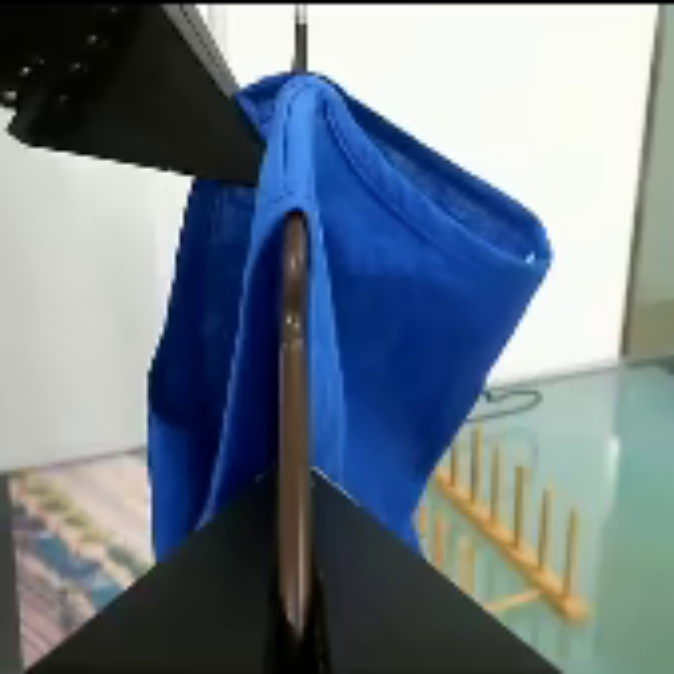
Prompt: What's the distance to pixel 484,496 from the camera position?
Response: 106.7 centimeters

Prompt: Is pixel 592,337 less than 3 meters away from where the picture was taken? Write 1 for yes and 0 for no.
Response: 1

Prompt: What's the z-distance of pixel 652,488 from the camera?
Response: 109.0 centimeters

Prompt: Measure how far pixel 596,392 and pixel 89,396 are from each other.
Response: 72.5 centimeters

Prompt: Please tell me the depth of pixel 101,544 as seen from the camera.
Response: 97.2 centimeters

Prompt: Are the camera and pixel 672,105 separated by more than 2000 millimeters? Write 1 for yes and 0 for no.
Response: 0

